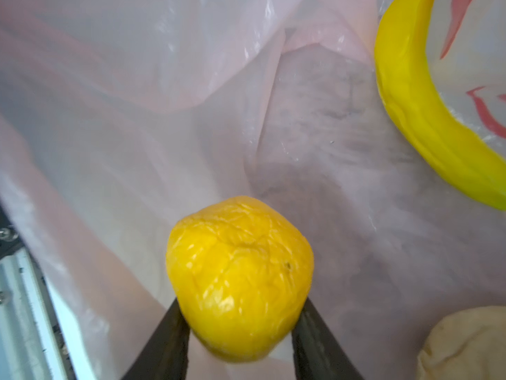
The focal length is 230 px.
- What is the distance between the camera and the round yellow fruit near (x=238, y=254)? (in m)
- 0.070 m.
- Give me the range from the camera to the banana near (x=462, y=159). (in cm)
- 14.3 cm.
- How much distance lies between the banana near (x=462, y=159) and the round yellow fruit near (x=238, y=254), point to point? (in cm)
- 15.8 cm.
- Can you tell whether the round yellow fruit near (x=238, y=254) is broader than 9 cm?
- No.
